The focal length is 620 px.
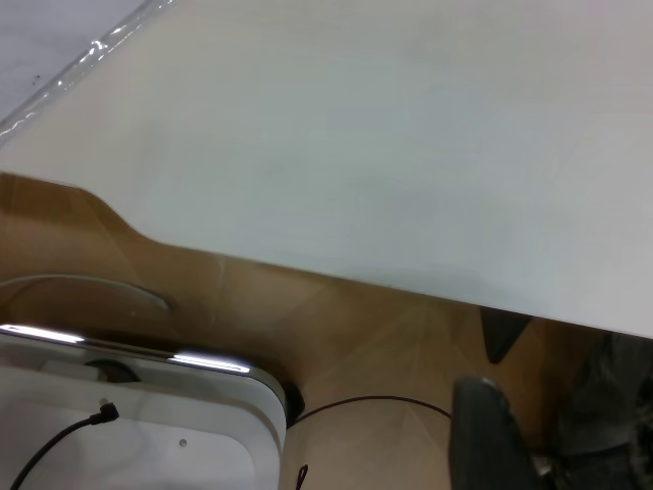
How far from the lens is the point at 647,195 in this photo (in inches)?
16.37

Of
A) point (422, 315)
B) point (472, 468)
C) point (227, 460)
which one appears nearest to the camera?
point (472, 468)

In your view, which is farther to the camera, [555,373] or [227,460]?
[555,373]

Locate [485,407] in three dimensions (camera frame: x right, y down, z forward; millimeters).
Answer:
(29, 27, 108)

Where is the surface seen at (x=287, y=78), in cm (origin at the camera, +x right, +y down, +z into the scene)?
(-2.2, -11.3, 41.0)

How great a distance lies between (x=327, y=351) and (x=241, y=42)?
0.76m

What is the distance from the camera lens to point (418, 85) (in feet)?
1.35

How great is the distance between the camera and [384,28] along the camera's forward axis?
41.1 cm

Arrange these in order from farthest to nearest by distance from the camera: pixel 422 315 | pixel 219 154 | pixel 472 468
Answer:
pixel 422 315
pixel 219 154
pixel 472 468

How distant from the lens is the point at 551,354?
111.1cm

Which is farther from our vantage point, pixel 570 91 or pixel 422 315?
pixel 422 315

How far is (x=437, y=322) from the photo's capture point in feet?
3.62

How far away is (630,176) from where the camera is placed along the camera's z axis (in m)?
0.42

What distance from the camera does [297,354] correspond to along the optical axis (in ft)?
3.57

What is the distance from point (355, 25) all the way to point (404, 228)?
13.8 cm

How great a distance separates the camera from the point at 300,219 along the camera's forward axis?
1.339 feet

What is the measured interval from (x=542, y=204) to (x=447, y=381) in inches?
29.53

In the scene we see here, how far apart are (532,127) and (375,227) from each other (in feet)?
0.40

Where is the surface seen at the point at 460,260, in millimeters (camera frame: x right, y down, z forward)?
(92, 7, 411)

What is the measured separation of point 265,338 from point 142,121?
2.344 feet

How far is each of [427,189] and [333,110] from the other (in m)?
0.08

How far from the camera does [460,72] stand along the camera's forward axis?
412 mm
